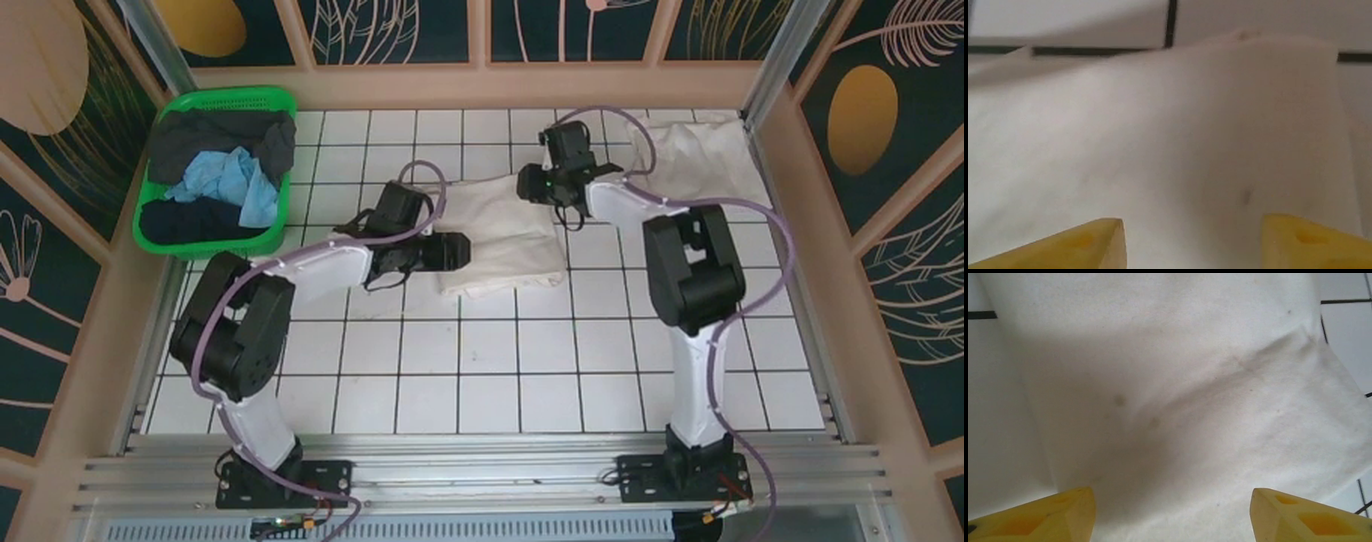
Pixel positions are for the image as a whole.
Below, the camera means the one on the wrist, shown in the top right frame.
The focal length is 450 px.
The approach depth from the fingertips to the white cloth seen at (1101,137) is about 6.7 cm.
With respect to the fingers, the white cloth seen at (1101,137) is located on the left.
